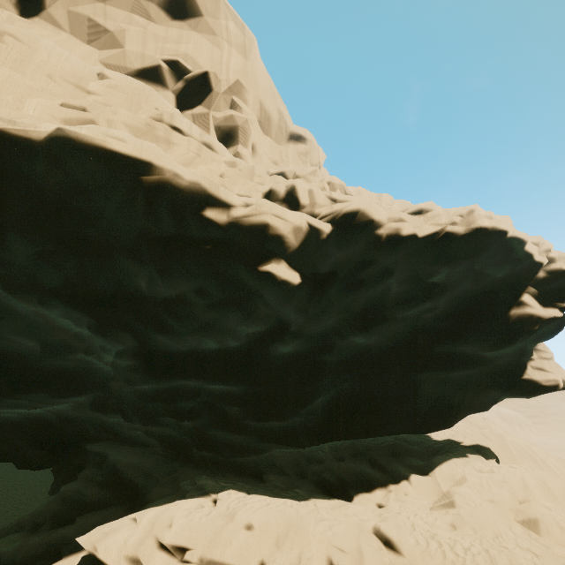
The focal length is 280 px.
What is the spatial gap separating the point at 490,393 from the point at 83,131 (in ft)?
56.4

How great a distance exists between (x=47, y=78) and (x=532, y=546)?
18629 mm

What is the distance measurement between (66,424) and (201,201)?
1332 centimetres

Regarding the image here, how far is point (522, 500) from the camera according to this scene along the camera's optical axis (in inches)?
313

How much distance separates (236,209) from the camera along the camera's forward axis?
6.58 m

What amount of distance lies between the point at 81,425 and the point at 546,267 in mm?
20700

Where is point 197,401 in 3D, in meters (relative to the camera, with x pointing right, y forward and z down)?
(-3.01, 9.98, 4.20)

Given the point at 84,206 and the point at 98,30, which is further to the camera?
the point at 98,30

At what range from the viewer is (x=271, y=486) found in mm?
10211

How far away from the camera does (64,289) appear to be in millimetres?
7070

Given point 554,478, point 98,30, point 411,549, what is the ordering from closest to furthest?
point 411,549, point 554,478, point 98,30

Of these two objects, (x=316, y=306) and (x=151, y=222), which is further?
(x=316, y=306)

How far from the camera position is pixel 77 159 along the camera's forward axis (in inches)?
221

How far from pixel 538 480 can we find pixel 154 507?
11.1 metres

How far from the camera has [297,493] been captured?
9.30 metres

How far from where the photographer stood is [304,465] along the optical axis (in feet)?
40.6

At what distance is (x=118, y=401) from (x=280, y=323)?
7122 millimetres

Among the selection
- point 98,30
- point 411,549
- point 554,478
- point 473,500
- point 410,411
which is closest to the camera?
point 411,549

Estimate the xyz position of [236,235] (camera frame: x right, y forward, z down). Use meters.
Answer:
(-1.11, 6.77, -1.13)

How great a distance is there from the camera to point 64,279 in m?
6.97

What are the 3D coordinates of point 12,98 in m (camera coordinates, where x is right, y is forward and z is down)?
(-7.20, 7.54, -4.91)

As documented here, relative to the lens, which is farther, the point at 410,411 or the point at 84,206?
the point at 410,411

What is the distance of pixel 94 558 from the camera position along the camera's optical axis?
20.6ft
